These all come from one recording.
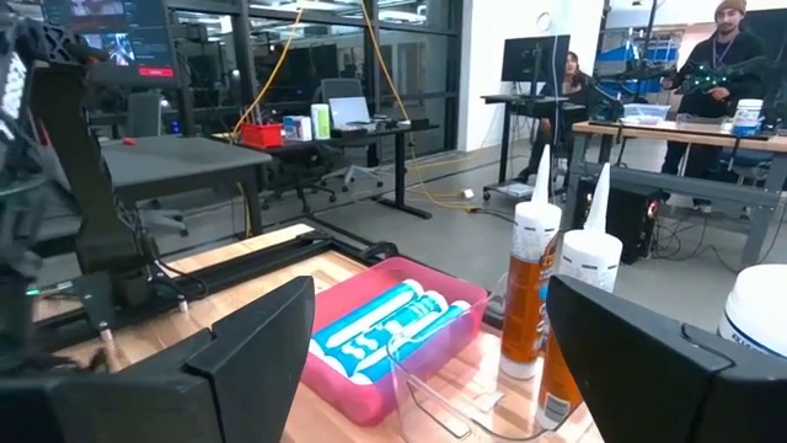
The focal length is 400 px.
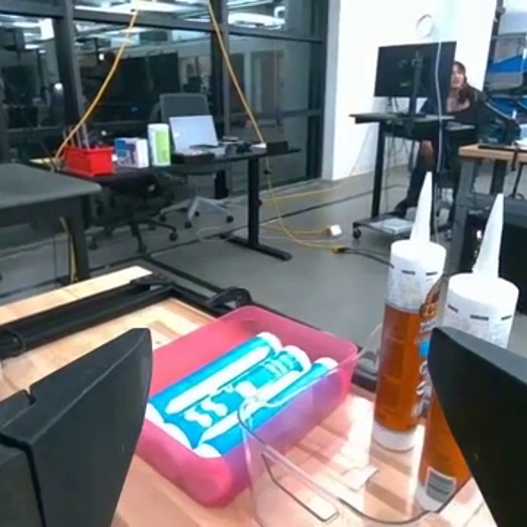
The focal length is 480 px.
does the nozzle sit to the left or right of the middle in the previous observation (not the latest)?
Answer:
right
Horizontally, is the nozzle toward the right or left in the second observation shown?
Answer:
right
